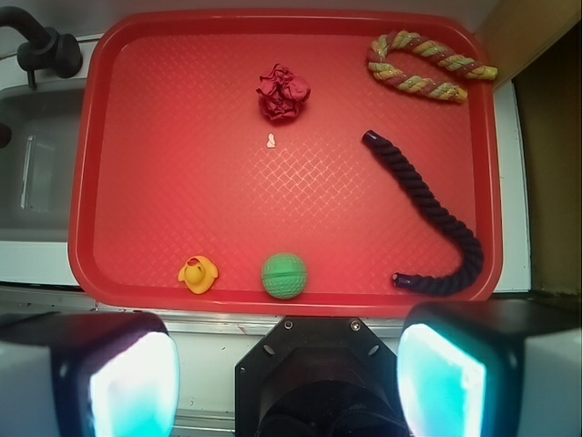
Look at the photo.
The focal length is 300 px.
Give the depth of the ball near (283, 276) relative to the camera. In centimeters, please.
26.1 centimeters
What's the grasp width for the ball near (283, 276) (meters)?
0.039 meters
